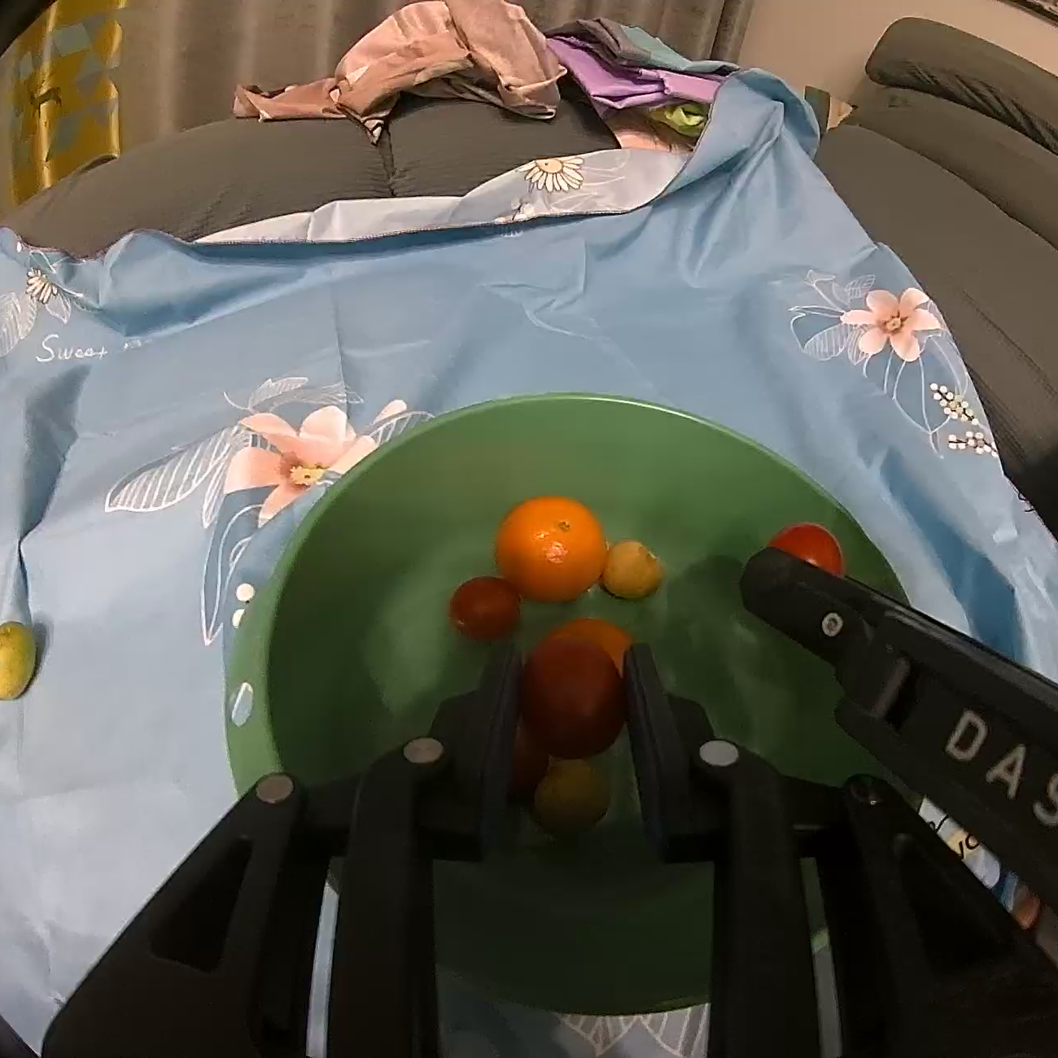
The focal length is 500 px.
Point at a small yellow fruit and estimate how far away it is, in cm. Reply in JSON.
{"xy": [631, 570], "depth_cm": 21.7}
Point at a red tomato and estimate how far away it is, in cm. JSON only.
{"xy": [574, 699], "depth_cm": 11.2}
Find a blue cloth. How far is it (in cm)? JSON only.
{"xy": [576, 309], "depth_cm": 39.9}
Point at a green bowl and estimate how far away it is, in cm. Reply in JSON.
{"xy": [349, 570], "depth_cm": 15.7}
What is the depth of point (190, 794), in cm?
13.3
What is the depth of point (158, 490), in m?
0.191
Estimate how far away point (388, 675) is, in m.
0.177
